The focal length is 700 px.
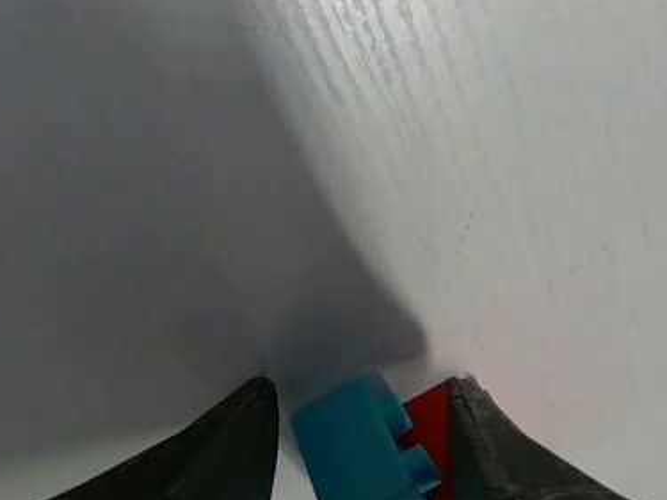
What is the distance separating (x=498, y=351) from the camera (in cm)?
16.6

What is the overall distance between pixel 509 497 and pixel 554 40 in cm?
8.2

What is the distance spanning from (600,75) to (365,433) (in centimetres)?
8.4

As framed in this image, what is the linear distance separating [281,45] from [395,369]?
0.078 metres

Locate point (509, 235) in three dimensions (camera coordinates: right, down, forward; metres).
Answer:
(0.037, -0.003, 0.146)

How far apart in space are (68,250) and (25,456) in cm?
5.0

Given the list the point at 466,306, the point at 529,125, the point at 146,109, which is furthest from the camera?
the point at 466,306

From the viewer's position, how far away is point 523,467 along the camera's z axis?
9.0cm

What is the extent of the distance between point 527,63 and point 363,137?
0.032 metres

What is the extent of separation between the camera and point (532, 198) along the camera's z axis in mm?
142

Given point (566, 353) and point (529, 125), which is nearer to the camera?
point (529, 125)

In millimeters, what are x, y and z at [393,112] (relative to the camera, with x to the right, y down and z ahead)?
(11, -24, 123)

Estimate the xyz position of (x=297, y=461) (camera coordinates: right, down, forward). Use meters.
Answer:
(-0.009, 0.051, 0.167)

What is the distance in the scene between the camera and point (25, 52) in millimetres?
102

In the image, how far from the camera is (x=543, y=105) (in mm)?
131

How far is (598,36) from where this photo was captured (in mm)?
126

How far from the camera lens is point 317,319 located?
14.4 centimetres

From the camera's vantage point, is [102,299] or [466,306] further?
[466,306]

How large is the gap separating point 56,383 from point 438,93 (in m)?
0.089

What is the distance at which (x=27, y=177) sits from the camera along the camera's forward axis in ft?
0.366

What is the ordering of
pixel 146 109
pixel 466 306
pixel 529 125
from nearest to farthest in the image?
1. pixel 146 109
2. pixel 529 125
3. pixel 466 306

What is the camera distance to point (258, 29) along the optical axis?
0.109 meters
